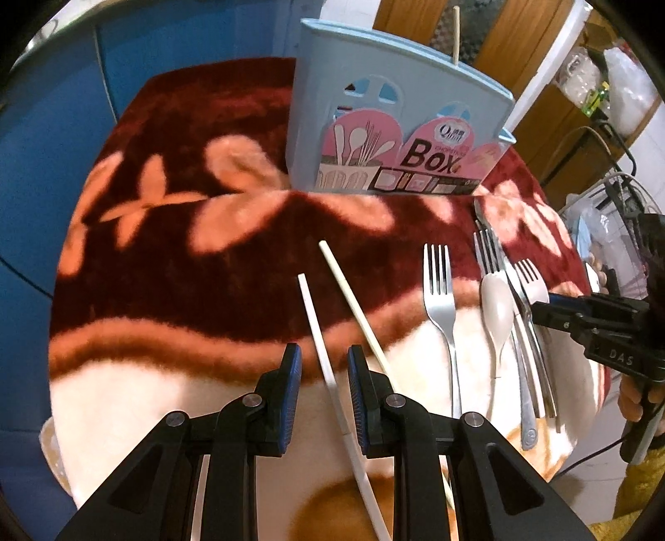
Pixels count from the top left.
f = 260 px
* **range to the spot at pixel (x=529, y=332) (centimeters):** 15
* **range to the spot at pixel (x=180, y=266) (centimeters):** 13
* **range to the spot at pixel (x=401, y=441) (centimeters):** 6
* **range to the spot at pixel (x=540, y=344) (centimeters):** 15
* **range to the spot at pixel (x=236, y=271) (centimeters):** 14
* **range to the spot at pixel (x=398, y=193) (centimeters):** 19
